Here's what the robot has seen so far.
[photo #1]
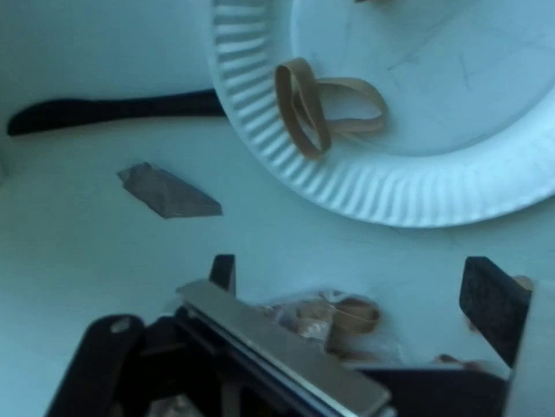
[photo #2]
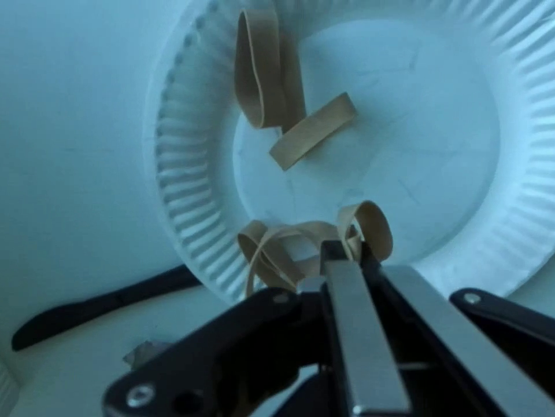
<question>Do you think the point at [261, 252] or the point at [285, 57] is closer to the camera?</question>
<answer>point at [285, 57]</answer>
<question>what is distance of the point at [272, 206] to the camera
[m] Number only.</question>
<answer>0.243</answer>
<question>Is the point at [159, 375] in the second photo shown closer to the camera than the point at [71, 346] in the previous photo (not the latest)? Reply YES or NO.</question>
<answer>YES.</answer>
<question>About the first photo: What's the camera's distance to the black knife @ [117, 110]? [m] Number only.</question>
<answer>0.261</answer>
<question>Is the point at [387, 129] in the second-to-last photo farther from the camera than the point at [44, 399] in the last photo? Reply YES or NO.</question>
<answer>NO.</answer>
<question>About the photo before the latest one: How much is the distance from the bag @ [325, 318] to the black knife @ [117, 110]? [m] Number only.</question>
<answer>0.199</answer>
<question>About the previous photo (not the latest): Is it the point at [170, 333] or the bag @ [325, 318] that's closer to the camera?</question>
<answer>point at [170, 333]</answer>
